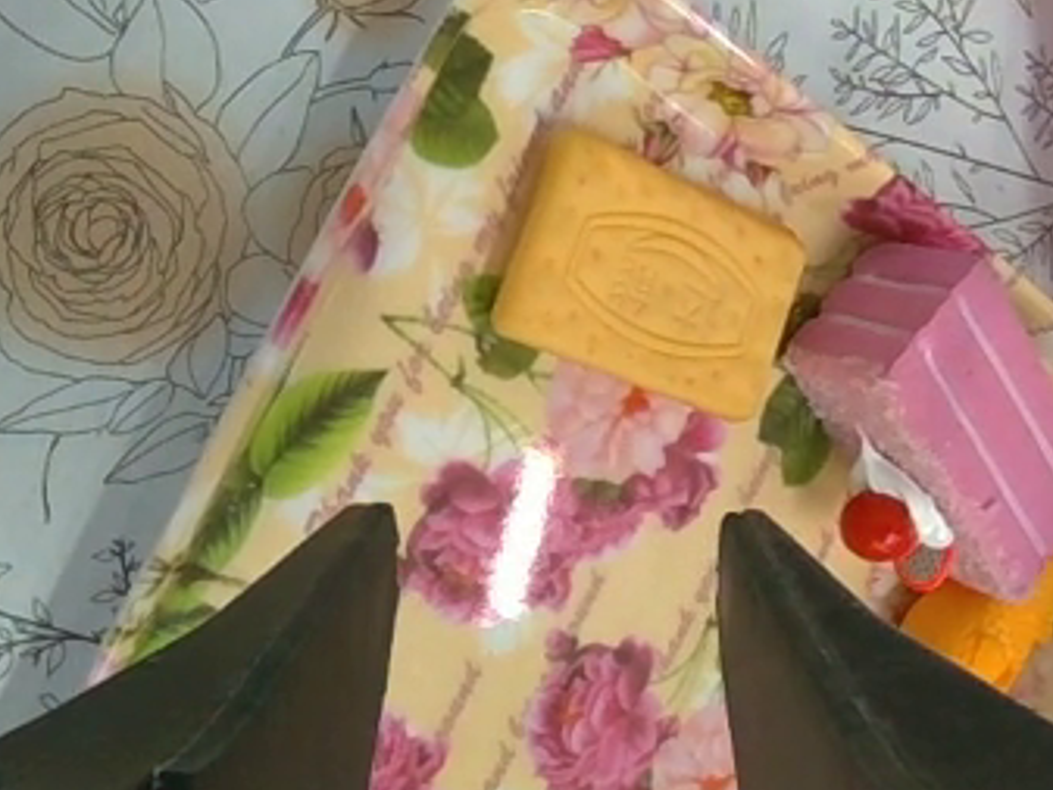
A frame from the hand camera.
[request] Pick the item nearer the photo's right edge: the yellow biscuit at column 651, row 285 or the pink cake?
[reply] The pink cake.
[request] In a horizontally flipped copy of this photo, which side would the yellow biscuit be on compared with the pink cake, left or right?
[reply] Right.
